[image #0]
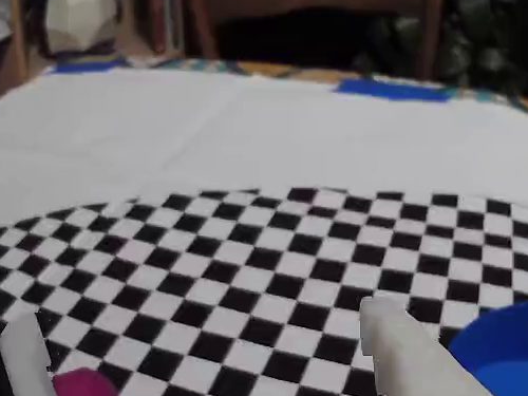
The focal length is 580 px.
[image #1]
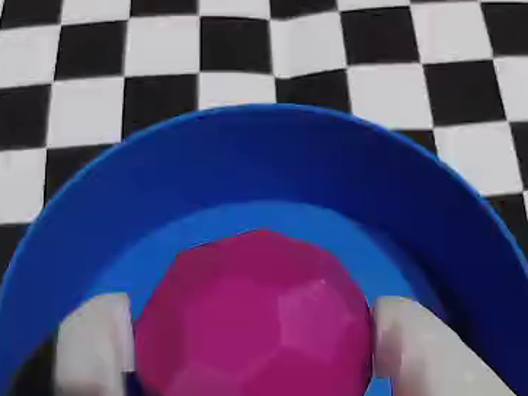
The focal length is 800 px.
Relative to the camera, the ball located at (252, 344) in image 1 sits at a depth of 114 millimetres.
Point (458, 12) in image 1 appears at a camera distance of 217 millimetres.
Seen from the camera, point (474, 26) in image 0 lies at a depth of 930 millimetres.
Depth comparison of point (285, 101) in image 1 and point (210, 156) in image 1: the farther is point (285, 101) in image 1.
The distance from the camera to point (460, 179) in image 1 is 147 millimetres.
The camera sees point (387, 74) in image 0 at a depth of 1035 millimetres.
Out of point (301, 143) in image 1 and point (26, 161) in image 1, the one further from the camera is point (26, 161) in image 1.
